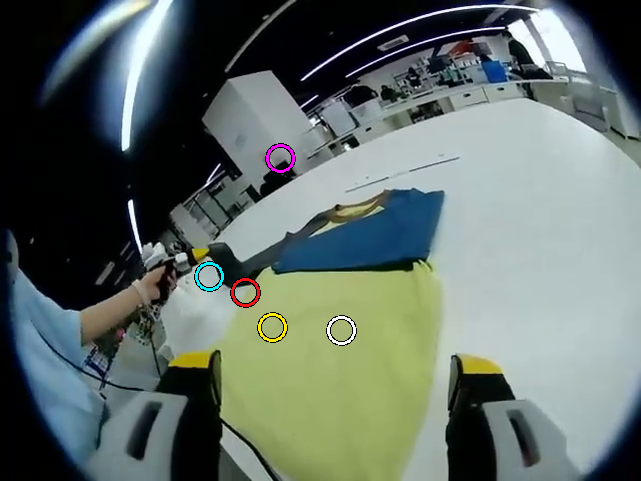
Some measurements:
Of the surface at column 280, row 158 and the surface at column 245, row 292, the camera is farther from the surface at column 280, row 158.
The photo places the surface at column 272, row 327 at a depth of twenty-eight centimetres.
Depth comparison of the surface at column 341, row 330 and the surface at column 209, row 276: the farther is the surface at column 209, row 276.
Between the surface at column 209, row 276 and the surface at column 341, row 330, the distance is seventy-six centimetres.
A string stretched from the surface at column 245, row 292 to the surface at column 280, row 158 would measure two hundred sixty centimetres.
